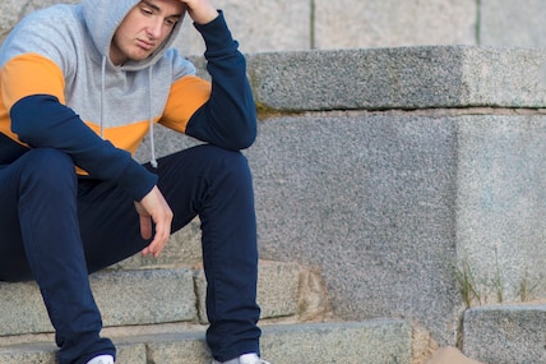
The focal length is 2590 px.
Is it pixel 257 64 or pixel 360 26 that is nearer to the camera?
pixel 257 64

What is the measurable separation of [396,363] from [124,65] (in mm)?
1505

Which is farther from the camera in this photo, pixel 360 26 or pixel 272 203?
pixel 360 26

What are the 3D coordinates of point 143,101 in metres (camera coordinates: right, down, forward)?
(-0.38, -0.23, 7.56)

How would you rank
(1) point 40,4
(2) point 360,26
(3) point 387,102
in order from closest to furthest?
(3) point 387,102
(1) point 40,4
(2) point 360,26

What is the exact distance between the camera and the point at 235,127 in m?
7.38

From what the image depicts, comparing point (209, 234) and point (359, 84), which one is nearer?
point (209, 234)

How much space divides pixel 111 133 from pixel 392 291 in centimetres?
148

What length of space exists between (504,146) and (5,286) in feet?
6.20

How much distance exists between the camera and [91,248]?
288 inches

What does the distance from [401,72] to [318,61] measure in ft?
1.38

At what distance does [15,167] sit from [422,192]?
1994 mm

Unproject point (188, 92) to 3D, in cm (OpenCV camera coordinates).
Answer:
(-25, -27, 770)

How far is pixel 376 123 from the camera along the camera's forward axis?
8.52 meters

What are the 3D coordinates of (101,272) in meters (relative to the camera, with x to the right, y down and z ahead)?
(-0.52, 0.28, 7.90)

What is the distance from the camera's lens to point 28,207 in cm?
656

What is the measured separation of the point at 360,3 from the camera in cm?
1334

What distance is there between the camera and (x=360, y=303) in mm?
8687

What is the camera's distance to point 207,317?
7588mm

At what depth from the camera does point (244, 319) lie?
23.6ft

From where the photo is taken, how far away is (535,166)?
8579 millimetres

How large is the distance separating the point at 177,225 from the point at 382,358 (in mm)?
1025

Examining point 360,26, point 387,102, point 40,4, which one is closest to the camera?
point 387,102
